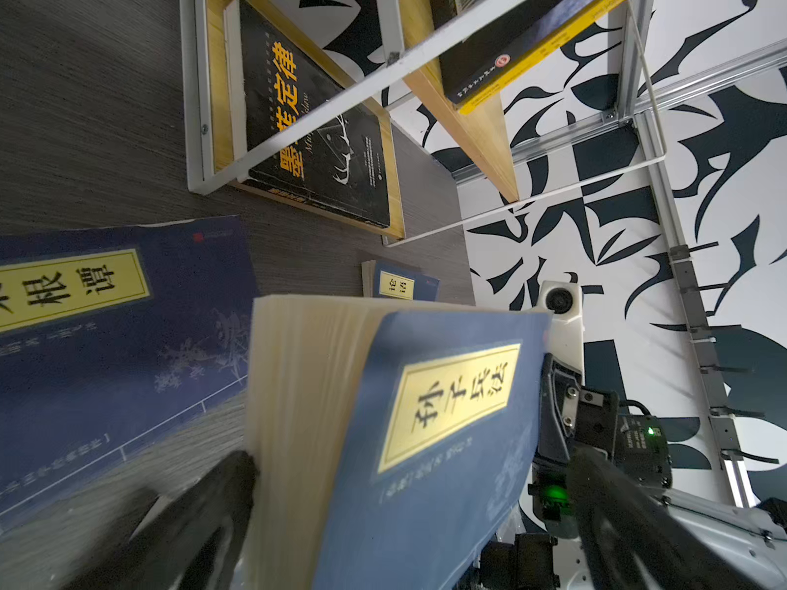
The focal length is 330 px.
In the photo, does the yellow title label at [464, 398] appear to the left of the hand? No.
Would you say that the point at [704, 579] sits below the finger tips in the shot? Yes.
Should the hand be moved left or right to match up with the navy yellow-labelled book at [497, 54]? That's right.
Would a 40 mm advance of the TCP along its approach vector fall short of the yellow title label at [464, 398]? No.
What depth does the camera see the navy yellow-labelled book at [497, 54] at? It's about 181 mm away.
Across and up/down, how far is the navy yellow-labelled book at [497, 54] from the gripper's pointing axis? You'd move 51 mm to the right and 111 mm up.
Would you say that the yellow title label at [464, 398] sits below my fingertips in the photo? No.
